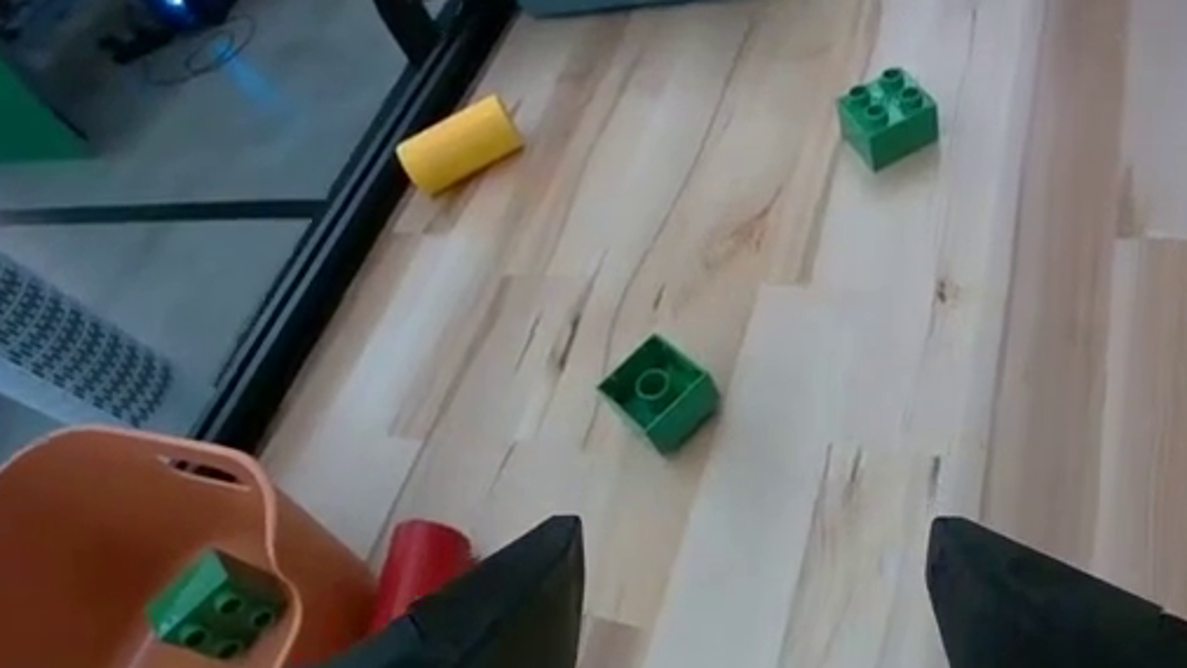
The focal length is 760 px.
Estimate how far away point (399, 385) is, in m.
0.354
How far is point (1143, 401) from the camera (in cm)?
24.7
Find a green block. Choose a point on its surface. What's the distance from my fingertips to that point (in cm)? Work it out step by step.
Where the fingertips would meet: at (764, 557), depth ≈ 11.0 cm
Green block: at (209, 615), depth ≈ 28.0 cm
Ahead = object depth - fingertip depth = 28.0 - 11.0 = 17.0 cm
Right of the fingertips ≈ -19.0 cm
Down from the fingertips ≈ 5.2 cm
Straight-line distance = √(ahead² + right² + down²) = √(17.0² + (-19.0)² + 5.2²) = 26.0 cm
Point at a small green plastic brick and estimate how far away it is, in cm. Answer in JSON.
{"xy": [887, 108], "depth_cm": 32.6}
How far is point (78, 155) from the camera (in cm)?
272.2
